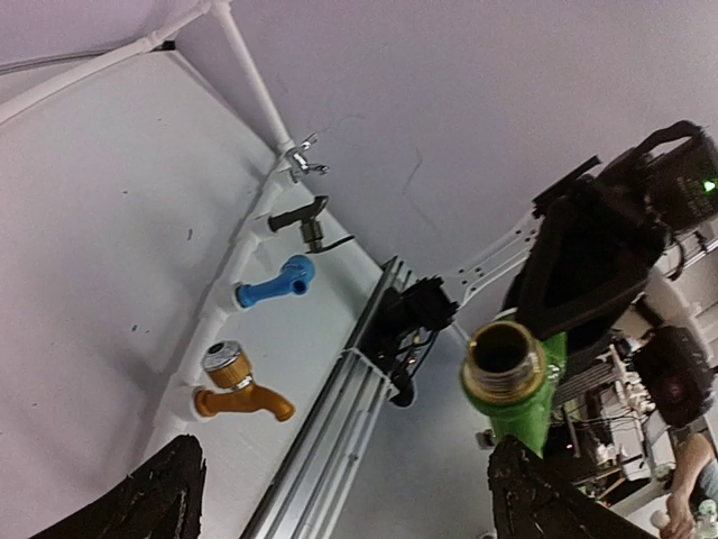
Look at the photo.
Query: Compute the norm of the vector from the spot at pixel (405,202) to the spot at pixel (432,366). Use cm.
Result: 34.4 cm
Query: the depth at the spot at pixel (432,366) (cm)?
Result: About 75.7 cm.
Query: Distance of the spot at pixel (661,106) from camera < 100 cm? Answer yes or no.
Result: yes
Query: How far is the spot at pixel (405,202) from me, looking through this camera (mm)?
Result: It's roughly 785 mm from the lens.
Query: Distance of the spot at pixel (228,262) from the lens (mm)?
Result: The depth is 522 mm.
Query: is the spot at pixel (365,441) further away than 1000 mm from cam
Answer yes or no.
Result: no
